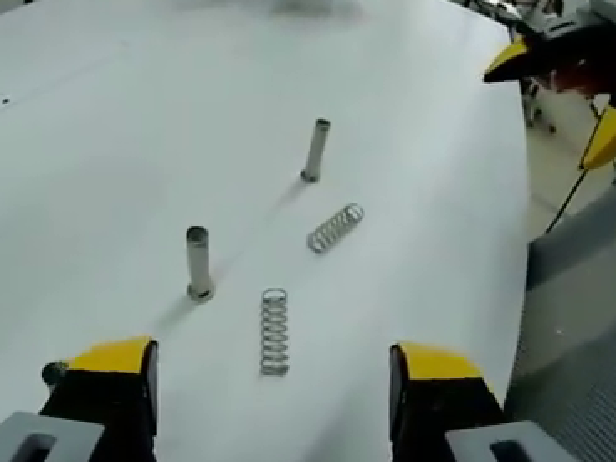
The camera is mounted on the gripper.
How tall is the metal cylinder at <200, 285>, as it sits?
Roughly 5.7 cm.
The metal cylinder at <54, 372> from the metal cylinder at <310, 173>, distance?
Roughly 24.2 cm.
